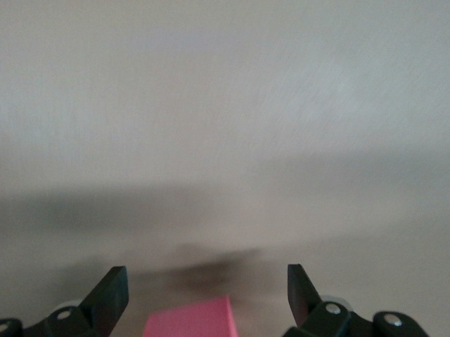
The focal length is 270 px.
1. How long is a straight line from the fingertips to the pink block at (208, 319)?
roughly 3.7 cm
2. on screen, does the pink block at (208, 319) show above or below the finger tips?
below
